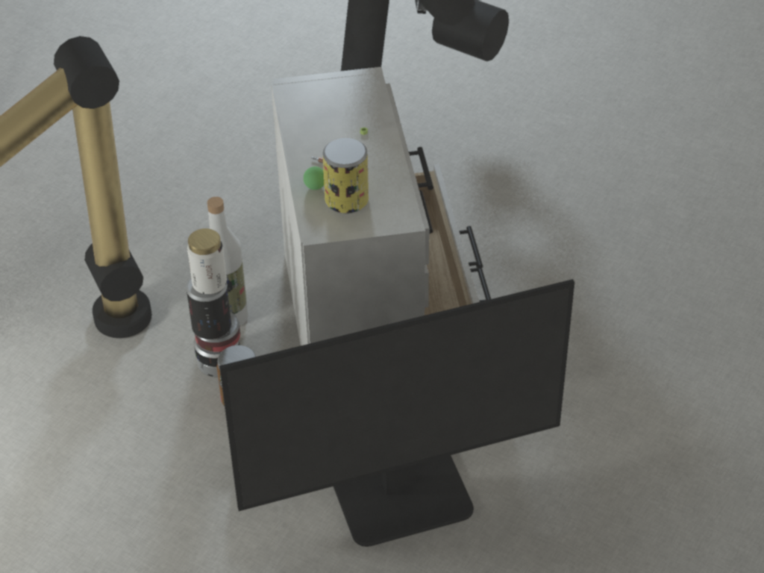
The estimated depth of pixel (69,91) from the camera is 2.64 meters.
From the viewpoint of this photo, the ball near (314,177) is 2.67 meters away.
The depth of the can near (209,312) is 2.86 meters.
